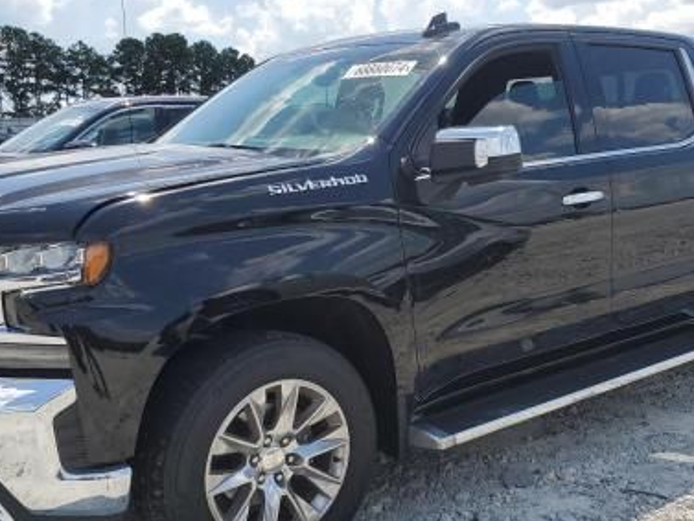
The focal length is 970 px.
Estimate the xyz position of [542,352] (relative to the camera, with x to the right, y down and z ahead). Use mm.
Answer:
(875, 412, 4272)

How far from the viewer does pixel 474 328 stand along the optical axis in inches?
155

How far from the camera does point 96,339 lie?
118 inches

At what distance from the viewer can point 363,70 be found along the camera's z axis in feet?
14.0

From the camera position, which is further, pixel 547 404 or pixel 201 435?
pixel 547 404

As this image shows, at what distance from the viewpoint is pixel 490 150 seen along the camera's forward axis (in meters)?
3.55

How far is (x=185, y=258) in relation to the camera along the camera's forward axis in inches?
124

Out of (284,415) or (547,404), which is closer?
(284,415)

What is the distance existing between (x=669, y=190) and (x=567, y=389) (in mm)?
1199

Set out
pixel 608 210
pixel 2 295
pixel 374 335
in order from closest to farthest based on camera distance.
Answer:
pixel 2 295 < pixel 374 335 < pixel 608 210

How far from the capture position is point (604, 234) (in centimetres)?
440

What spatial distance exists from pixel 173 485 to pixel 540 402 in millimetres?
1680

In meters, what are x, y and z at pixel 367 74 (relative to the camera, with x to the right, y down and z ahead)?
(0.09, -0.80, 4.23)

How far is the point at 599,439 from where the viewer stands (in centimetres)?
480

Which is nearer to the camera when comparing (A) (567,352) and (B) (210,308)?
(B) (210,308)

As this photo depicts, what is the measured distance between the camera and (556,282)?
166 inches

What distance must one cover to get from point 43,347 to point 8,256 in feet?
0.98

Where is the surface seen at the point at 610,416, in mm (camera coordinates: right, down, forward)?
(1432, 850, 5135)

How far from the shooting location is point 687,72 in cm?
518

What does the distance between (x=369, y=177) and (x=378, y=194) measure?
70mm

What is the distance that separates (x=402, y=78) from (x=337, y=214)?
2.77 feet

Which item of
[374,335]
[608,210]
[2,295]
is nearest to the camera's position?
[2,295]

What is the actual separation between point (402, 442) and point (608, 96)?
199 cm
